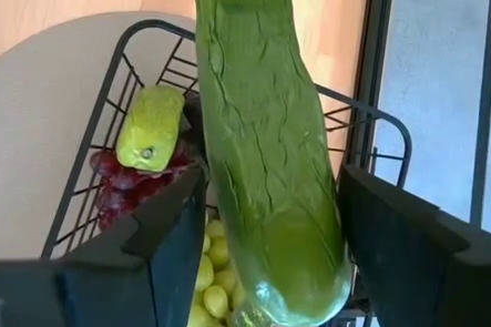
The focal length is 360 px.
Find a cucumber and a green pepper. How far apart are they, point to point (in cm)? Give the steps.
Cucumber: pixel (262, 119), depth ≈ 10.2 cm
Green pepper: pixel (150, 128), depth ≈ 22.2 cm
Difference in the image plane ≈ 5.9 cm
Depth difference = 22.2 − 10.2 = 12.0 cm
Straight-line distance = √(difference in the image plane² + depth difference²) = √(5.9² + 12.0²) = 13.4 cm
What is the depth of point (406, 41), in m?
1.364
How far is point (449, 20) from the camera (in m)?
1.440
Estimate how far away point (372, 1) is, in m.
0.408
